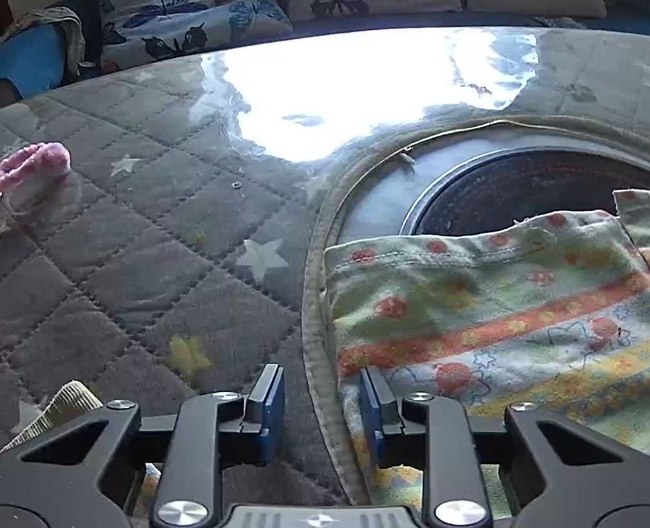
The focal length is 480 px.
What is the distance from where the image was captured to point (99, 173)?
0.290 m

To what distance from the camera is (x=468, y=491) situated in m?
0.068

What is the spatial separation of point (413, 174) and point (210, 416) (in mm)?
207

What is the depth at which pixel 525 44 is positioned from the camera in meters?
0.404

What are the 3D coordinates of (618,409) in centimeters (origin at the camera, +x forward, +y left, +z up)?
(15.4, -11.5, -5.7)

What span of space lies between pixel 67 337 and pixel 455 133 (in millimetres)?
257

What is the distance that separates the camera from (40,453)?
0.239 ft

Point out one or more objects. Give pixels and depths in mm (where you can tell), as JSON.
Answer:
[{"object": "pink hair tie", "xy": [29, 169]}, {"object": "round recessed burner", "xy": [531, 189], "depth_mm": 253}, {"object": "grey quilted table cover", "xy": [113, 259], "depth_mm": 231}]

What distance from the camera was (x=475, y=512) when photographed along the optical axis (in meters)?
0.063

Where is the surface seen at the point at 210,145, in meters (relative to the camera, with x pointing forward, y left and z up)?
(0.300, 0.076, 0.078)

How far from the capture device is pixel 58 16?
3.914 feet

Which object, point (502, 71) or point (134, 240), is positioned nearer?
point (134, 240)

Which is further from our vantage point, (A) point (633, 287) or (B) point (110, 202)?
(B) point (110, 202)

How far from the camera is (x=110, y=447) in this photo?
0.077 m

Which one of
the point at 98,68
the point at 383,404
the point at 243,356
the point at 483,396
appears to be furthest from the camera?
the point at 98,68

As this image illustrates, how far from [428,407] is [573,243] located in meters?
0.152

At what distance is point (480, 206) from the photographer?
24.4cm

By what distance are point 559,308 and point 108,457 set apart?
183 mm
